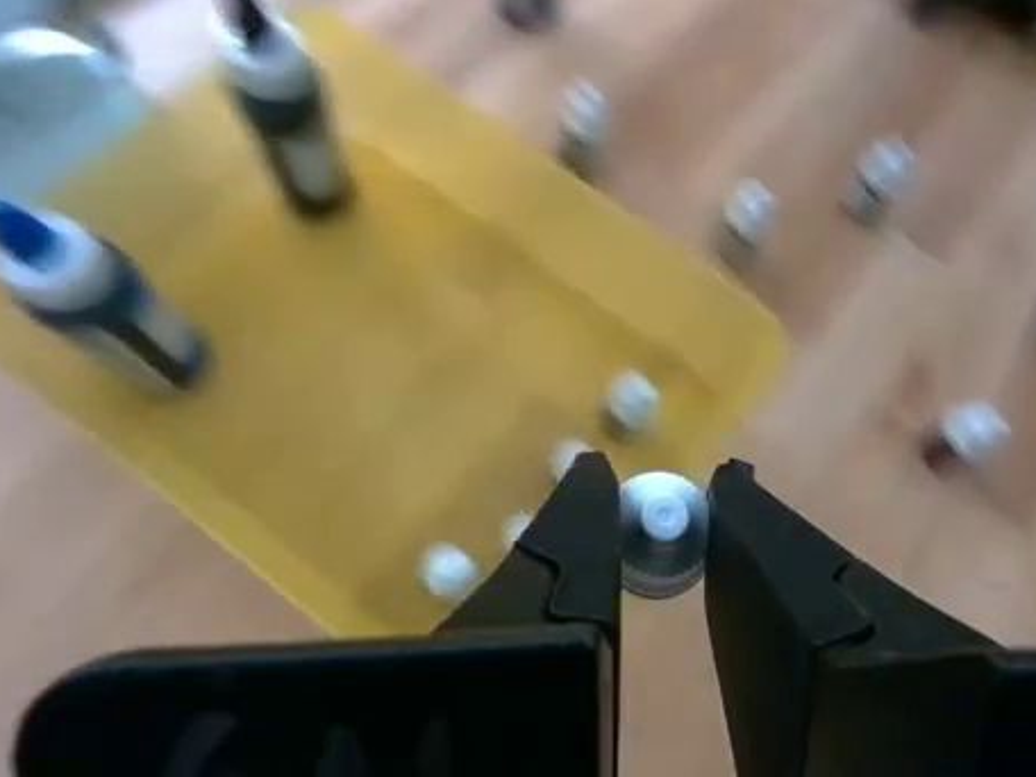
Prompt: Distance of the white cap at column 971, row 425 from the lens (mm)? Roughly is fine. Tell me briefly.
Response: 316 mm from the camera.

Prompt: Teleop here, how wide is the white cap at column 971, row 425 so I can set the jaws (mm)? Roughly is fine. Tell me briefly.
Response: Best guess: 25 mm.

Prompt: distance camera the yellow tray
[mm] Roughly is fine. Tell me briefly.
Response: 340 mm or so.

